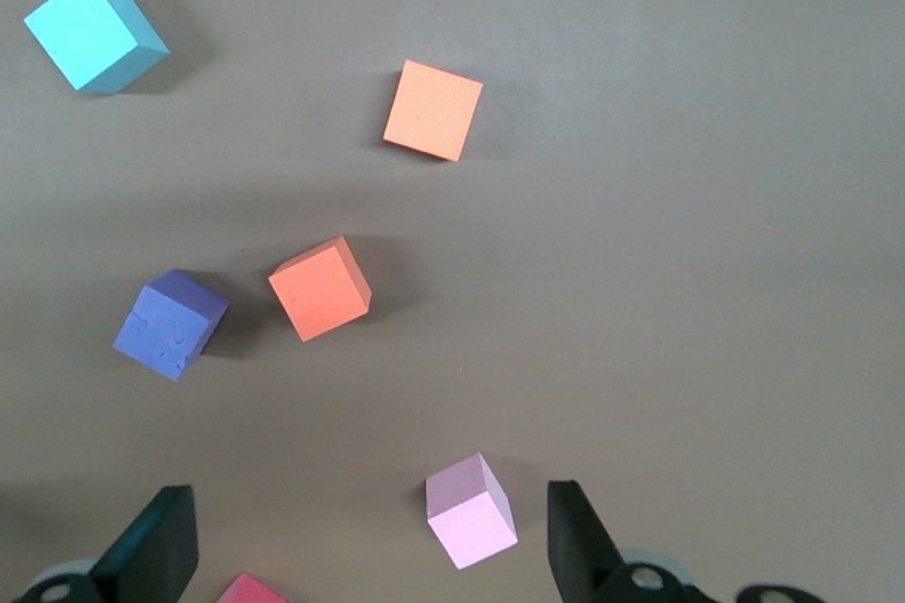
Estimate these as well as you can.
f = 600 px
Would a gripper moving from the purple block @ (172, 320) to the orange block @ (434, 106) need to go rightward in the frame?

Yes

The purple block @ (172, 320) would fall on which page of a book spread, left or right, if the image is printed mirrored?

Right

